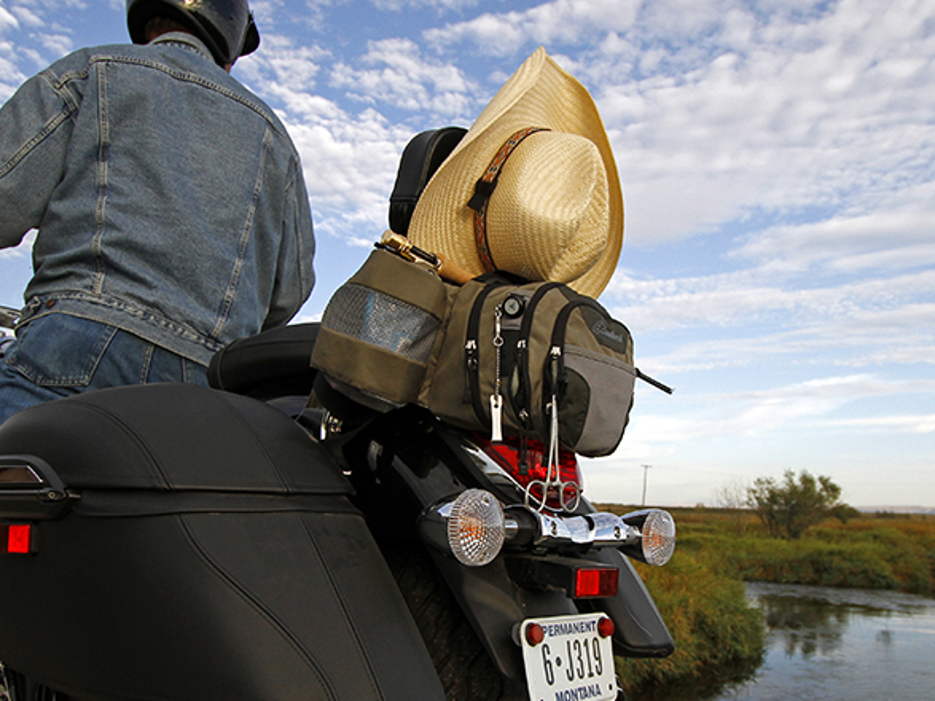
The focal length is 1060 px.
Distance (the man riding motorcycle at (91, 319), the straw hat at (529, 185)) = 2.5 feet
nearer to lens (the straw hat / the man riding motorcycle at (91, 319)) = the straw hat
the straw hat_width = 0.9 feet
